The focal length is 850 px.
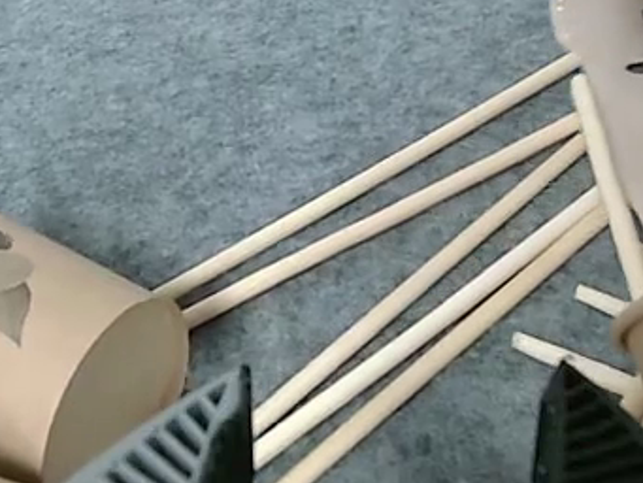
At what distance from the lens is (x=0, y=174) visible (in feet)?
0.94

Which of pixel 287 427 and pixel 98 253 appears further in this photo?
pixel 98 253

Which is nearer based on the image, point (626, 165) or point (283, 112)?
point (626, 165)

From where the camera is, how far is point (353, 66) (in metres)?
0.29

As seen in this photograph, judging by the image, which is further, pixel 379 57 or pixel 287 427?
pixel 379 57

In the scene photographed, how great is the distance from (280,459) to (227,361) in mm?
33

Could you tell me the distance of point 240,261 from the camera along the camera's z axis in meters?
0.24

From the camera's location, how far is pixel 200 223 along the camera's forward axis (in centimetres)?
25.6

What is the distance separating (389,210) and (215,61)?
0.10 meters

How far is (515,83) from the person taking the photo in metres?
0.26

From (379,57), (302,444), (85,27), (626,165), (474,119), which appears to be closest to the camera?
(302,444)

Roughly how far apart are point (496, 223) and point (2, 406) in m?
0.13

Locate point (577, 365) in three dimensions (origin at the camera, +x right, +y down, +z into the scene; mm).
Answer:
(61, 29, 201)

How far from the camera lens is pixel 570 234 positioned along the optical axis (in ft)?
0.74

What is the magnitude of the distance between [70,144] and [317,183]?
91 mm

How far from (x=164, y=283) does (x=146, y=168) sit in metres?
0.05

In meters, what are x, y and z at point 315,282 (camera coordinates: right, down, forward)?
(-0.002, 0.011, 0.234)

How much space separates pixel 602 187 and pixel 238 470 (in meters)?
0.15

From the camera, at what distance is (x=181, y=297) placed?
23.8cm

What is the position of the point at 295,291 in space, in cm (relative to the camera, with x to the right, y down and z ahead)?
(-0.7, 1.4, 23.3)

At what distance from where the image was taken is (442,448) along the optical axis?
197mm

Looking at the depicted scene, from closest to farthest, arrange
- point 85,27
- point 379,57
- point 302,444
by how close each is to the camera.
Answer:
point 302,444 < point 379,57 < point 85,27

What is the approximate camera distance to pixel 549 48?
0.898 ft
